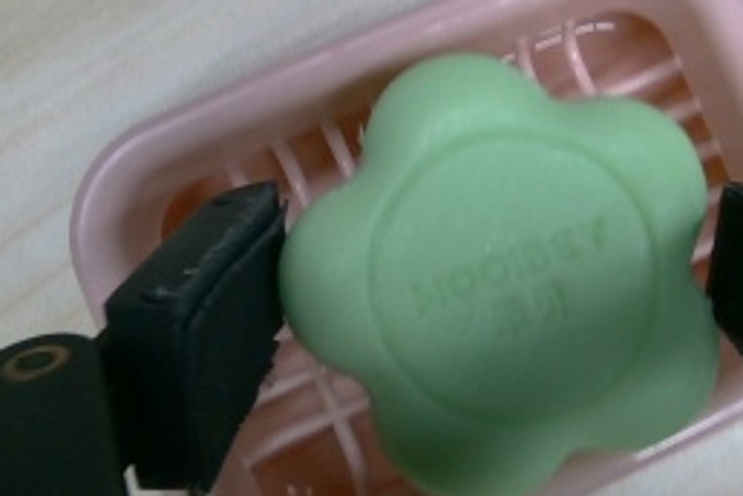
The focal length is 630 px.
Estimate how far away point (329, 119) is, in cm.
13.1
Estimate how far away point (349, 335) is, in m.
0.080
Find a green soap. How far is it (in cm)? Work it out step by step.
Location: (491, 289)
Endpoints: (367, 385), (686, 138)
Span in the image = √((686 - 367)² + (385 - 138)²) = 403 px
Real span ≈ 5.2 cm
Distance from the camera = focal length · real span / span in the image = 630 · 5.2 / 403 = 8.1 cm
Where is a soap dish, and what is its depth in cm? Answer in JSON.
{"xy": [620, 18], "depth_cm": 13.5}
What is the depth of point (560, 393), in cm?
7.9
